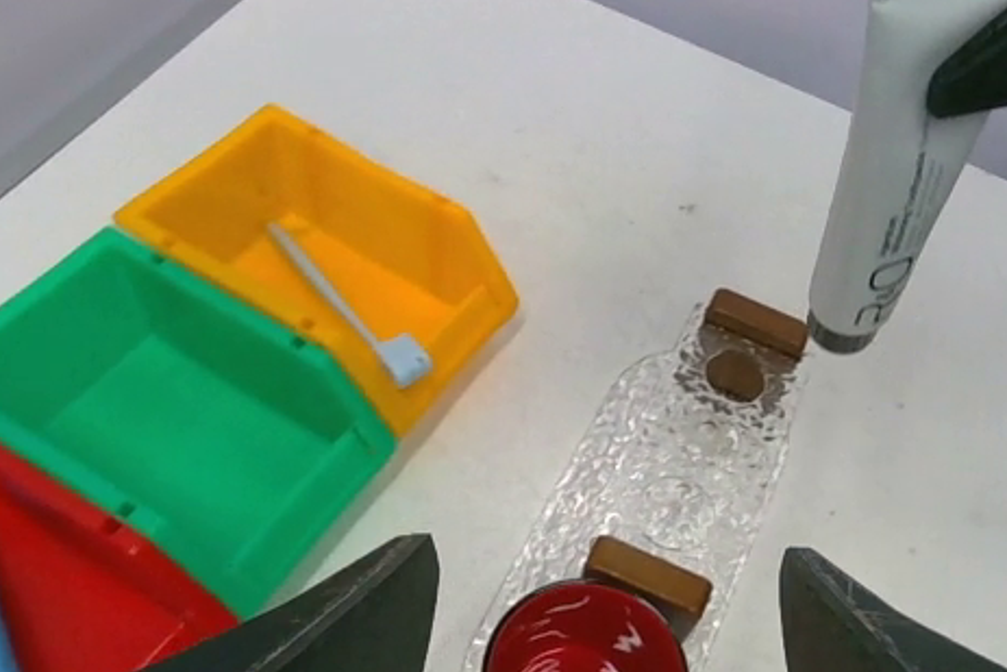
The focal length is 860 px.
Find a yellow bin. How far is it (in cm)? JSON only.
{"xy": [403, 253], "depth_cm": 53.0}
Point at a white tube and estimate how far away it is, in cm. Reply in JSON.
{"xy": [905, 155], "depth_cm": 22.6}
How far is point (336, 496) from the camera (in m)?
0.442
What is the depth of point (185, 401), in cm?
48.1
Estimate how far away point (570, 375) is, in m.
0.541
